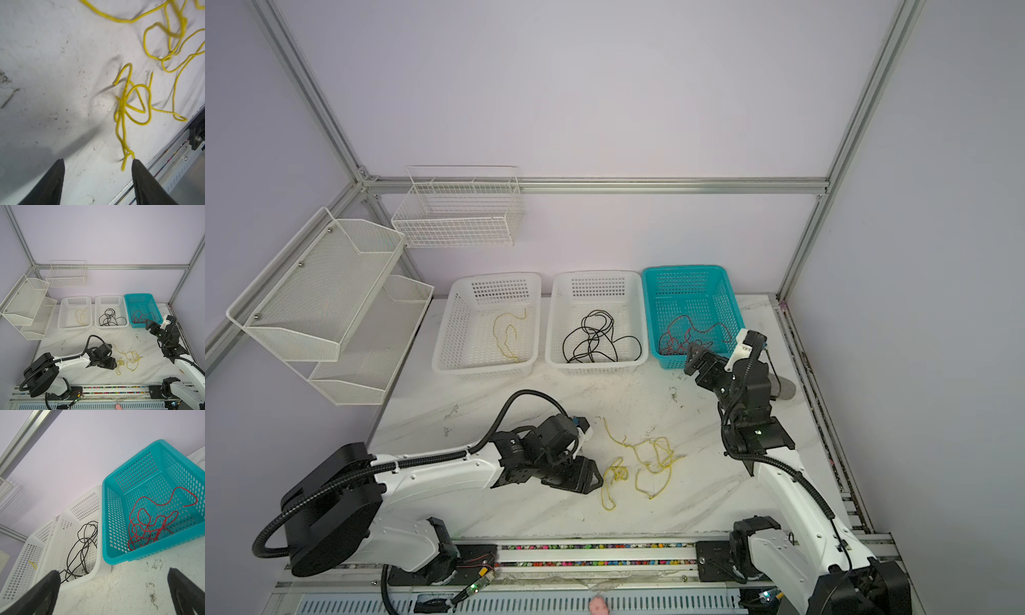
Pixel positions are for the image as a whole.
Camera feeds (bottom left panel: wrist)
Q: How far from the camera would you say pixel 32,535 is?
A. 67 inches
B. 44 inches
C. 28 inches
D. 19 inches
A: C
Q: how far away is the teal basket near 105,552 from the camera in this shot
A. 11 inches
B. 23 inches
A: A
Q: Tell me the distance between the teal basket near 105,552 and pixel 158,601.
A. 56 inches
B. 12 inches
C. 6 inches
D. 26 inches
A: C
